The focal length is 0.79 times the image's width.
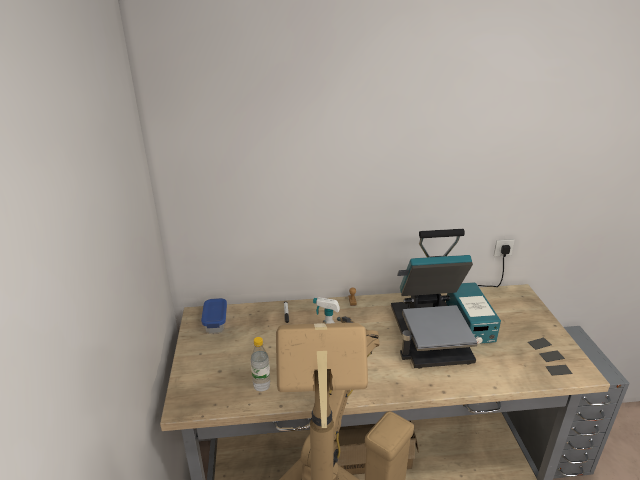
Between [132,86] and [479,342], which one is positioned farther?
[479,342]

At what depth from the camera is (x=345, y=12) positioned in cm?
176.6

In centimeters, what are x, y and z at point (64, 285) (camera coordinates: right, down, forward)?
(-56.1, 10.0, 112.1)

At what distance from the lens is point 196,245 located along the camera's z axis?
7.045 ft

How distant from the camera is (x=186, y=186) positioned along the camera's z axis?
6.609 ft

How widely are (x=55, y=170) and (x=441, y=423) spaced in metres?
2.113

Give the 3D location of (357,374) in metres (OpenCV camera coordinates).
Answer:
(0.073, 0.263, 0.997)

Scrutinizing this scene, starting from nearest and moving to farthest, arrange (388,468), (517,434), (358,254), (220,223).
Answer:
(388,468)
(220,223)
(358,254)
(517,434)

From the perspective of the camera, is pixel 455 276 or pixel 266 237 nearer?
pixel 455 276

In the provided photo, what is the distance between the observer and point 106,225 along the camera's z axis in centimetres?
142.8

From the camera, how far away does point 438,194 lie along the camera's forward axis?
2.152 meters

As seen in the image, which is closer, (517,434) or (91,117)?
(91,117)

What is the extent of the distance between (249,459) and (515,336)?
4.276 ft

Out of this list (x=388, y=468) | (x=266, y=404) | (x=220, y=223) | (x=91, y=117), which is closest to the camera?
(x=388, y=468)

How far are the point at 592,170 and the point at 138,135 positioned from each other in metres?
1.849

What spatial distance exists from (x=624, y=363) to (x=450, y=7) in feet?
7.072

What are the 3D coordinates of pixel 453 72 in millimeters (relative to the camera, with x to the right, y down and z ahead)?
(499, -626, 1908)

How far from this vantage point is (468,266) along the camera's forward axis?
190.3 cm

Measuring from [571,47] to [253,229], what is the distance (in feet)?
4.638

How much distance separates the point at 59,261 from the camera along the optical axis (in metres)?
1.102

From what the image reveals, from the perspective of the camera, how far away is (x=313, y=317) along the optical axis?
2.199 metres

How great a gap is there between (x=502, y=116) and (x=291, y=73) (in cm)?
84.8

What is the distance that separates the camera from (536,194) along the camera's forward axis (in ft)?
7.230
